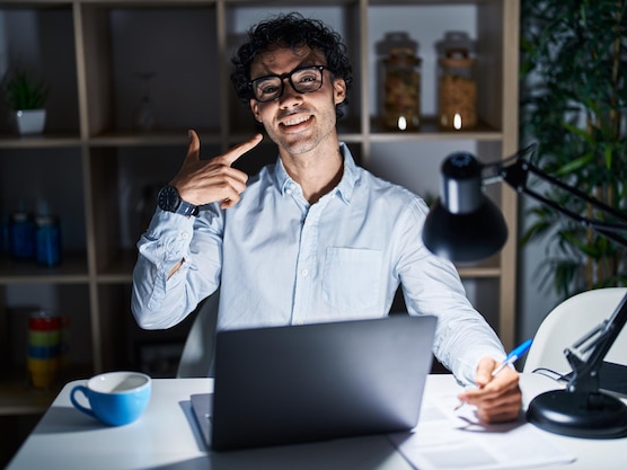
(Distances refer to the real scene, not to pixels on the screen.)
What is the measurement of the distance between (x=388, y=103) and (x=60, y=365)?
4.59 feet

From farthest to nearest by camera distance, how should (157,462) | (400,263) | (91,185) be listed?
(91,185)
(400,263)
(157,462)

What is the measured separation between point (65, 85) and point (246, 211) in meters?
1.19

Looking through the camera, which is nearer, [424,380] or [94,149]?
[424,380]

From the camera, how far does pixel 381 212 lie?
7.69ft

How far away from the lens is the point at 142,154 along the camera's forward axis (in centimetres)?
326

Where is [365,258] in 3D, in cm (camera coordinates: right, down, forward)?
(13, 6, 229)

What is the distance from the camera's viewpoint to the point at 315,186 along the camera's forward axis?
7.82 feet

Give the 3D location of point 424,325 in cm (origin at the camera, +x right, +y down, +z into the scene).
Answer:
(17, 14, 144)

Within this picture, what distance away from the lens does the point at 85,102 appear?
2.87 m

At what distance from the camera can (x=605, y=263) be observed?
3.21 meters

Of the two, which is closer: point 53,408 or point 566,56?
point 53,408

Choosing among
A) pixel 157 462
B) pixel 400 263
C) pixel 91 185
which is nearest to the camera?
pixel 157 462

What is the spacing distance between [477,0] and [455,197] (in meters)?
1.77

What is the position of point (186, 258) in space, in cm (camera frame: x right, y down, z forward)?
(-29, 5, 212)

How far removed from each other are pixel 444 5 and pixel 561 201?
2.54ft

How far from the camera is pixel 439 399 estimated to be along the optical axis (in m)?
1.67

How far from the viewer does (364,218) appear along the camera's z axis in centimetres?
234

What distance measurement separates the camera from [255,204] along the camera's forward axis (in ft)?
7.83

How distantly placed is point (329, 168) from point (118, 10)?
1.21 meters

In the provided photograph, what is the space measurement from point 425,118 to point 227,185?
145 cm

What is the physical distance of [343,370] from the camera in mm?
1413

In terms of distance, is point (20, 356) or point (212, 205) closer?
point (212, 205)
